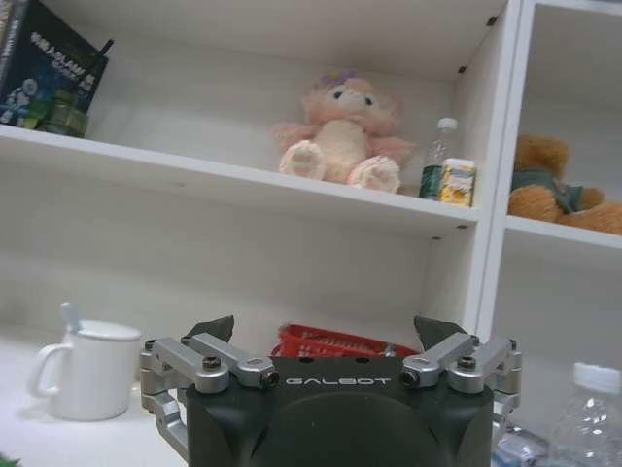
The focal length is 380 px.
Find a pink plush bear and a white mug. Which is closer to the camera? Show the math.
Pink plush bear: pixel (344, 145), depth ≈ 64.9 cm
White mug: pixel (98, 355), depth ≈ 42.9 cm
Compare the depths: 42.9 < 64.9
Closer: white mug
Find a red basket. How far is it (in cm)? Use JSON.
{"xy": [301, 341], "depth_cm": 56.8}
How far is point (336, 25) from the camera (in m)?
0.70
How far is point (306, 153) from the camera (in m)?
0.56
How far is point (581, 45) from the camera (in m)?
0.62
